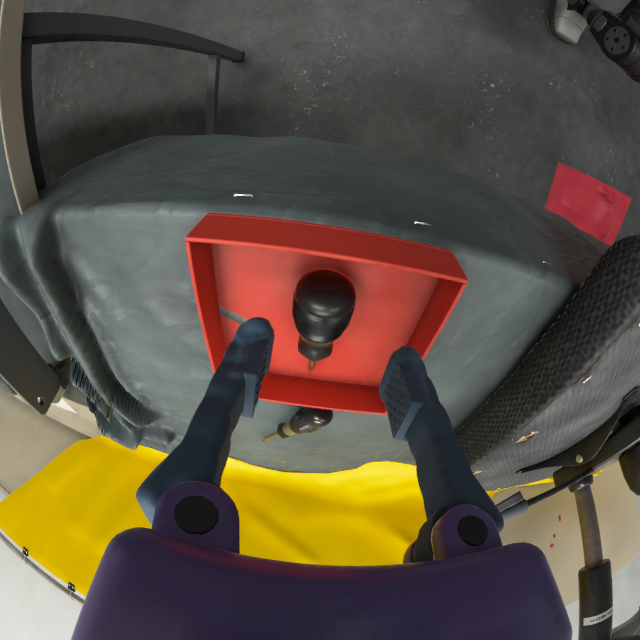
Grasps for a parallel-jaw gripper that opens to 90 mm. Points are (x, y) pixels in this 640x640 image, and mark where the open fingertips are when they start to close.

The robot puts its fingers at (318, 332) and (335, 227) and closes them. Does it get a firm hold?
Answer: No

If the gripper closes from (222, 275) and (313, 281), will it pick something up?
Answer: No

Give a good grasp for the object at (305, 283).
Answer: [[278, 286], [369, 299]]

